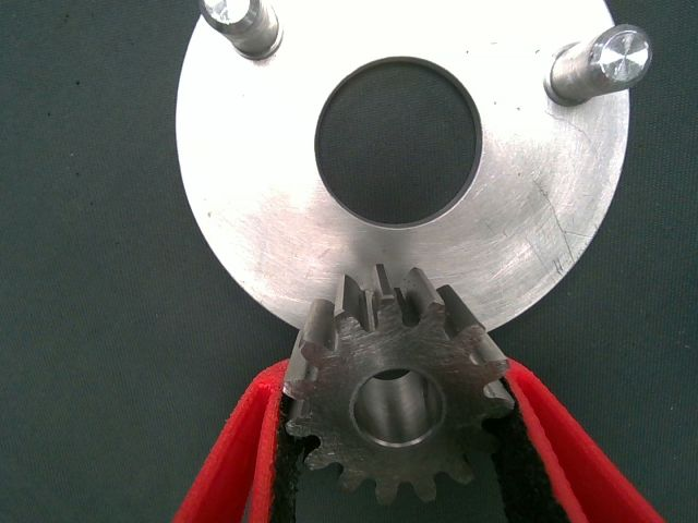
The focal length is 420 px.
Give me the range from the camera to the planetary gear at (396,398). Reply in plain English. Roughly 8.5 centimetres from the viewpoint.
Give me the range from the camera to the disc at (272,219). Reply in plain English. Roughly 13.6 centimetres from the viewpoint.
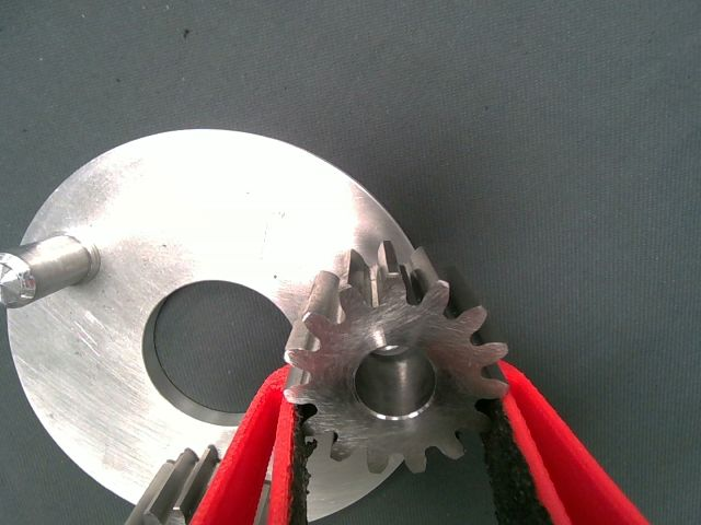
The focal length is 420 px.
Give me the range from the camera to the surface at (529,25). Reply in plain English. Roughly 11.4 centimetres from the viewpoint.
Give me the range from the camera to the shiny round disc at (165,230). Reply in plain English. Roughly 12.2 centimetres from the viewpoint.
